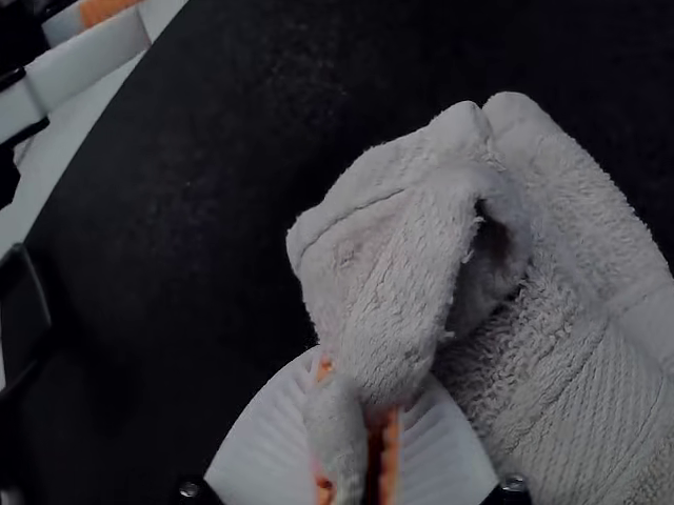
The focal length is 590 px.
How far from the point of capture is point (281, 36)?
0.27m

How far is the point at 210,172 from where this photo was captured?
26.9 cm

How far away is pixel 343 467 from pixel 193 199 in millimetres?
197

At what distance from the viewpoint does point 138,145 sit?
32.9 centimetres

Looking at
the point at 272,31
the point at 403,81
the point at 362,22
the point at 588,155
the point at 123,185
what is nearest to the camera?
the point at 588,155

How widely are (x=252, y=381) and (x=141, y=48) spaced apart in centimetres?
12.8

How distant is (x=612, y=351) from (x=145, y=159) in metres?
0.28

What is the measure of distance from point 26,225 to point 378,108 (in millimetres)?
392

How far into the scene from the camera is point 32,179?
495 mm

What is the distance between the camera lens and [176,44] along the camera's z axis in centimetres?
34.0

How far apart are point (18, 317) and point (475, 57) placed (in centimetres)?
38.7

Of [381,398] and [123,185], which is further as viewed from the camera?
[123,185]

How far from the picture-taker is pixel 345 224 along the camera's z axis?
0.435ft

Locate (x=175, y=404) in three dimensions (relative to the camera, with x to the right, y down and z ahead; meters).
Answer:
(-0.075, 0.062, 0.242)

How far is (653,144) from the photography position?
140mm

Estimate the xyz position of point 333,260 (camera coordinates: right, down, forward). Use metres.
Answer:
(-0.003, -0.001, 0.132)

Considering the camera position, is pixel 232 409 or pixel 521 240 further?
pixel 232 409

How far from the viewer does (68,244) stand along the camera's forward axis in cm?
36.4

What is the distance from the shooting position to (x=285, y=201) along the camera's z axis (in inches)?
9.00

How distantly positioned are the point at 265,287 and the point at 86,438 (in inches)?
6.37

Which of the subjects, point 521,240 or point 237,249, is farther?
point 237,249

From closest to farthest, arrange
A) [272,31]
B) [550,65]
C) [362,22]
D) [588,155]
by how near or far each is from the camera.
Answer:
[588,155] < [550,65] < [362,22] < [272,31]

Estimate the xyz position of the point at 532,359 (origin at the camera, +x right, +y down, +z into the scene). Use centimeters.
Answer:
(3.9, 2.0, 11.5)
